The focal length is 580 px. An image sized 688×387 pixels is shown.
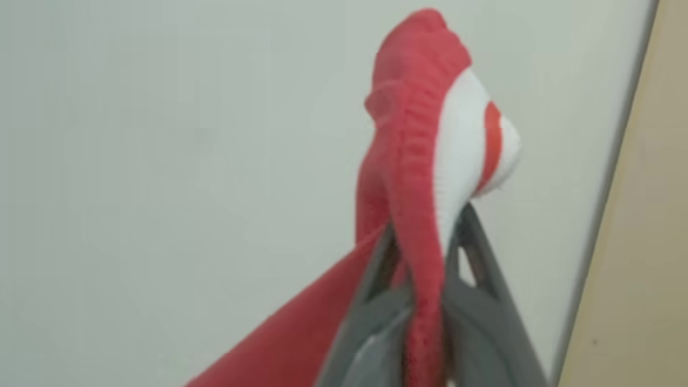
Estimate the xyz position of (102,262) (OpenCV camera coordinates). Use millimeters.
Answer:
(-182, 53, 460)

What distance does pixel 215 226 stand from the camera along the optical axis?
0.53 metres

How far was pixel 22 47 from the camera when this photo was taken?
1.299 ft

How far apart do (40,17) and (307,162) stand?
26.6cm

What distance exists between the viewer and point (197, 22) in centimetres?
48.1

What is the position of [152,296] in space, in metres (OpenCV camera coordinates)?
(-0.157, 0.086, 0.495)

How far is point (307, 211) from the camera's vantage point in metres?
0.60

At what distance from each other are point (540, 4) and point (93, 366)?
0.73m

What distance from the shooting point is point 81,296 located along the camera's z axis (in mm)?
451

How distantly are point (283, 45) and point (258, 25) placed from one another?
0.108 feet

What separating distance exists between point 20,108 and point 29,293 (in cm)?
12.9

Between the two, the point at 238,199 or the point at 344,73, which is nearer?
the point at 238,199

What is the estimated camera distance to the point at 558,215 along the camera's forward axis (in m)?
0.91

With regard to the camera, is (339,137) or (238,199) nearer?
(238,199)

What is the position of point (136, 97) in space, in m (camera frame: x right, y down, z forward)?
(-0.155, -0.073, 0.456)

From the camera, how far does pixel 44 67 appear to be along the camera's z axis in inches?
16.04

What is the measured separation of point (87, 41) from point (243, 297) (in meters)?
0.26

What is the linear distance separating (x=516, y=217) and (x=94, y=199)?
64.2cm

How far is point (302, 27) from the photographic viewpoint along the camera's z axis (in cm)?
55.9

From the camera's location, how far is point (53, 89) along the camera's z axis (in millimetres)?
414
